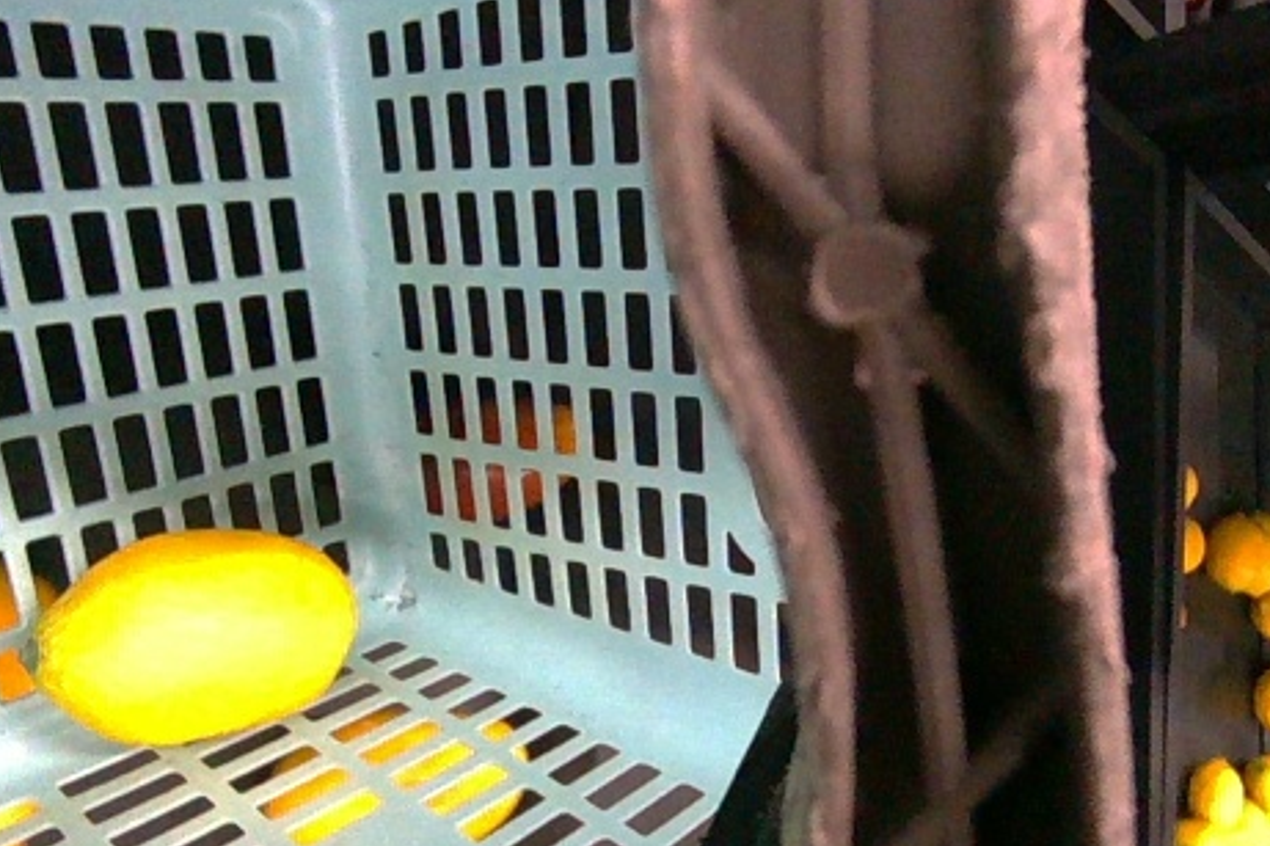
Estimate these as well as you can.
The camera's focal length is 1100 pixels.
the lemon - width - 5.5 centimetres
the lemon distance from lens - 27.6 centimetres
